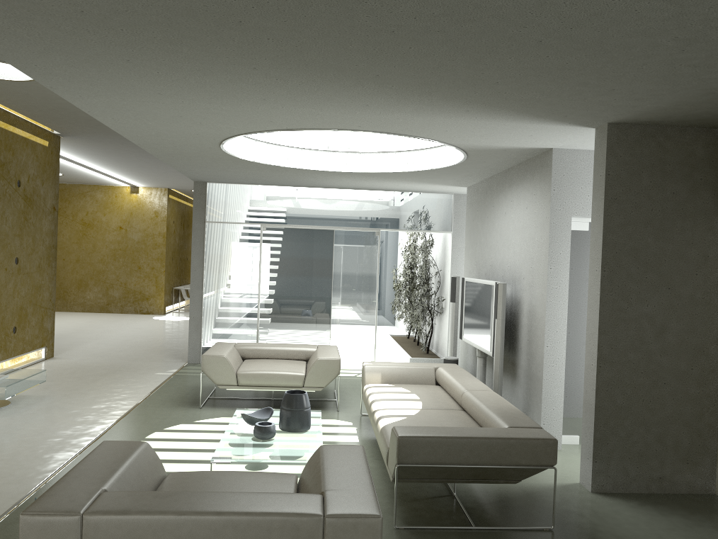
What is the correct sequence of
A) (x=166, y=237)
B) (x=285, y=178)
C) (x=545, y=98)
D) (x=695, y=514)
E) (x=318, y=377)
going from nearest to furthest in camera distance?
(x=545, y=98)
(x=695, y=514)
(x=318, y=377)
(x=285, y=178)
(x=166, y=237)

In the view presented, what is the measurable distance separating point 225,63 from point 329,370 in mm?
3941

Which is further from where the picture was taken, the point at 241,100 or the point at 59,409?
the point at 59,409

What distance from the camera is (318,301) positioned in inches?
371

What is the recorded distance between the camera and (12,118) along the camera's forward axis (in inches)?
310

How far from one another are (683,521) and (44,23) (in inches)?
187

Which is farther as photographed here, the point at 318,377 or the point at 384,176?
the point at 384,176

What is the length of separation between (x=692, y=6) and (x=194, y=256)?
782 centimetres

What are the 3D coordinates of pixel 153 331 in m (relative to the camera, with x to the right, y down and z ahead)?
(-4.20, 1.27, 12.83)

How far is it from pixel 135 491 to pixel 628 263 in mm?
3617

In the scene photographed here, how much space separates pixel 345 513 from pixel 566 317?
3.62 meters

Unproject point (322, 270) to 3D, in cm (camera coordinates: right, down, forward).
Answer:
(-55, 2, 941)

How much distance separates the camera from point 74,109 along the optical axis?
24.6 ft

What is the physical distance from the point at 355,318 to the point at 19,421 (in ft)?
15.8

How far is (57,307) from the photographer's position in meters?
16.1

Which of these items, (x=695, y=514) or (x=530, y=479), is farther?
(x=530, y=479)

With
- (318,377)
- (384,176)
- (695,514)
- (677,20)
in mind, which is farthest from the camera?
(384,176)

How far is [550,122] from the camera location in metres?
4.61

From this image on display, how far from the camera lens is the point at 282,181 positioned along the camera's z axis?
29.2 ft

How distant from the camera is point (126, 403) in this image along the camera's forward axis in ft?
22.1

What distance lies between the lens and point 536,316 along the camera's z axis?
19.2ft

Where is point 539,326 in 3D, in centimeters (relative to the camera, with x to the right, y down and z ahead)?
(166, 53, 577)

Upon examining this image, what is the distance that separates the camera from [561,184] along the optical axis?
561cm
